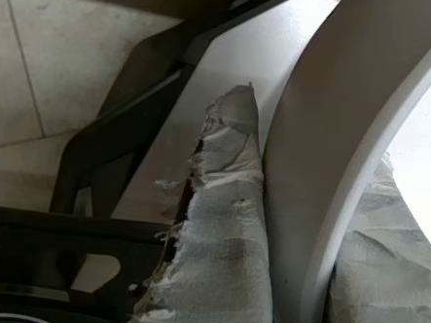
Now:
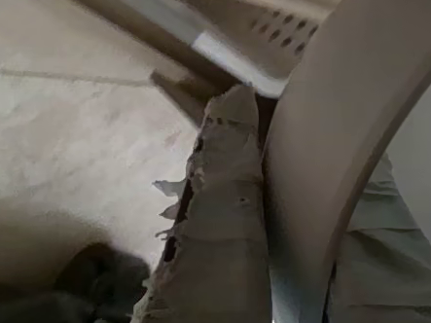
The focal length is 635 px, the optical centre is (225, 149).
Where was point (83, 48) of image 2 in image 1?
out of view
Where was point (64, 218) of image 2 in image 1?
out of view
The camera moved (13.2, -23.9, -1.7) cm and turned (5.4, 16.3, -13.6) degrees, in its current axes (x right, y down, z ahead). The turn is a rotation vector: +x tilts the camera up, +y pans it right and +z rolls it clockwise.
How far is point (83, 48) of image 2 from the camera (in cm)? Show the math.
In image 1: out of view, so can't triangulate
Estimated depth ≈ 65.2 cm
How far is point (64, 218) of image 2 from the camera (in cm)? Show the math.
In image 1: out of view, so can't triangulate
Estimated depth ≈ 72.6 cm
